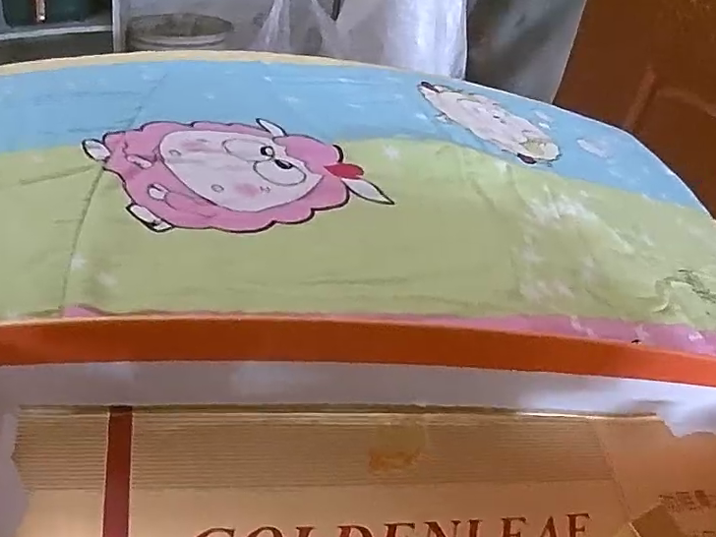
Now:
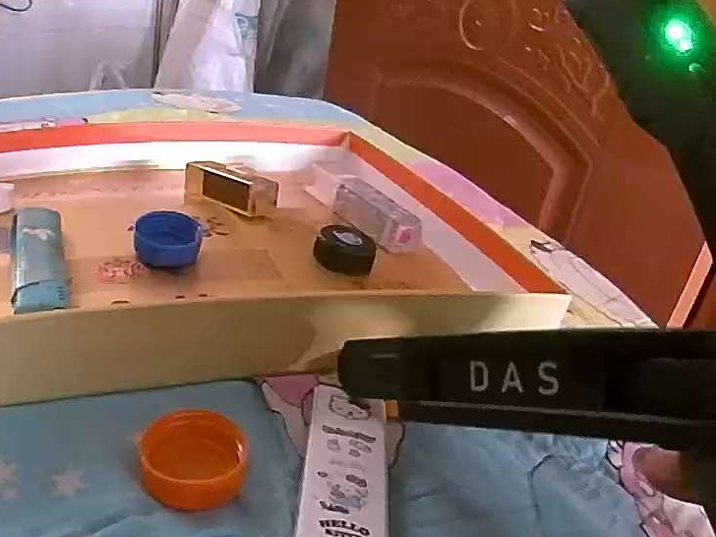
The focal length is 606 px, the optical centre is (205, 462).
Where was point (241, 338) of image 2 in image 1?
out of view
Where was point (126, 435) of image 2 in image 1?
out of view
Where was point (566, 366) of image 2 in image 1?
moved
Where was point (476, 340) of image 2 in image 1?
moved
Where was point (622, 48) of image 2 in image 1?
moved
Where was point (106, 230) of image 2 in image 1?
out of view
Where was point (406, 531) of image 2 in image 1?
out of view
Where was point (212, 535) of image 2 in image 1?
out of view
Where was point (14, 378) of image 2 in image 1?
out of view
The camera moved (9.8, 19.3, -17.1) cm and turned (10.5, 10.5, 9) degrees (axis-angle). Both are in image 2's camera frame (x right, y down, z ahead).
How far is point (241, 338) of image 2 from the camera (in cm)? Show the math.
Match in image 1: out of view, so can't triangulate
Depth by eye ≈ 19.6 cm
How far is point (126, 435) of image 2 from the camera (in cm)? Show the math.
Match in image 1: out of view, so can't triangulate
Depth by eye ≈ 18.4 cm
